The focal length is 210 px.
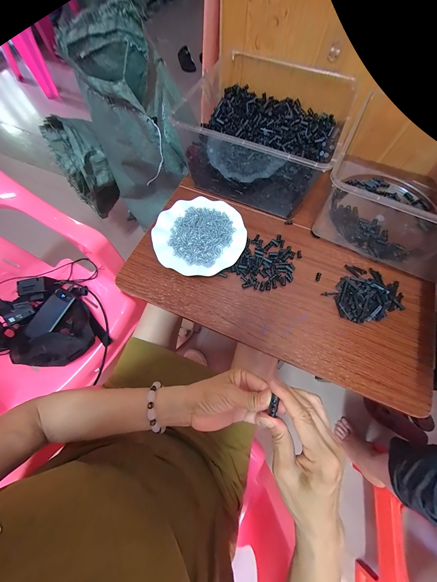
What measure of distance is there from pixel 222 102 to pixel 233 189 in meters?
0.191

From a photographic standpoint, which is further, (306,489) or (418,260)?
(418,260)

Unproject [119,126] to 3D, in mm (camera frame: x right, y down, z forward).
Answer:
(-213, -356, 443)

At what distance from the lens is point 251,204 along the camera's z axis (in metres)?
0.455

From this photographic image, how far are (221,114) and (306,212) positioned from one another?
0.922 ft

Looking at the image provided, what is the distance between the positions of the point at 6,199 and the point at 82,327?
1.092 ft

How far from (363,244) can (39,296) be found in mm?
824

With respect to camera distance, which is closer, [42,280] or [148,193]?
[42,280]

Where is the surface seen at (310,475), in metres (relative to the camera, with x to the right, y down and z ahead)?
(0.087, 0.173, 0.193)

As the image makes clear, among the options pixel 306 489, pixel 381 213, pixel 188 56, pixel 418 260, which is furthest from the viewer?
pixel 188 56

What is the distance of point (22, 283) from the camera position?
1.824ft

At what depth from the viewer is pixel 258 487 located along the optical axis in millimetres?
441

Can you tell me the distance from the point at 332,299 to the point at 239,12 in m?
0.569

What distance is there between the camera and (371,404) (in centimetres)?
77.4

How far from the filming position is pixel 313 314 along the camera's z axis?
37.8 cm

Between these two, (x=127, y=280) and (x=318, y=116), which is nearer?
(x=127, y=280)

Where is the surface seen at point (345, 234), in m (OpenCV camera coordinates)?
(0.263, -0.117, 0.428)

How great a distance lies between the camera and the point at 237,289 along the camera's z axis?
0.392 m

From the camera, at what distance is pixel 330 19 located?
14.32 inches

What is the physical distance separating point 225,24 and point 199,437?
79.4cm

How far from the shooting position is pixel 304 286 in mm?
397

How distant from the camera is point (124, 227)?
42.22 inches

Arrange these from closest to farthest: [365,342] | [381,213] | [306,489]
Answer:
[306,489]
[365,342]
[381,213]
